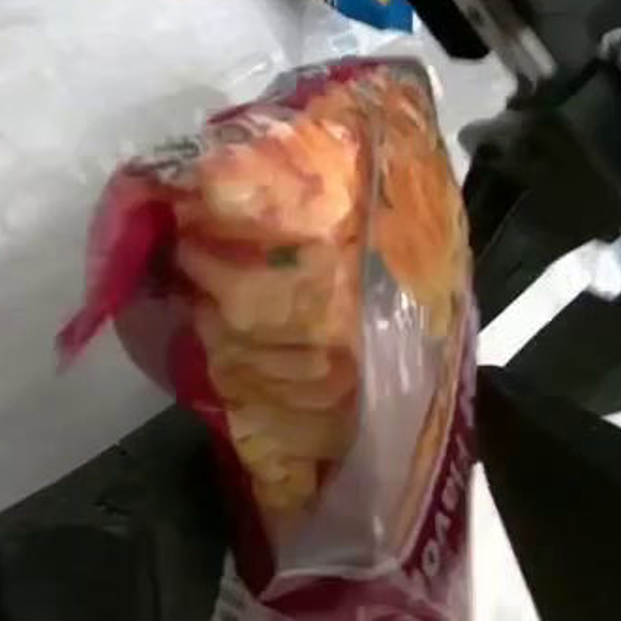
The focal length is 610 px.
With respect to the fingers, the packet at [297, 323] is located on the left.
To point right at the packet at [297, 323], the image-frame shift for the gripper is up.
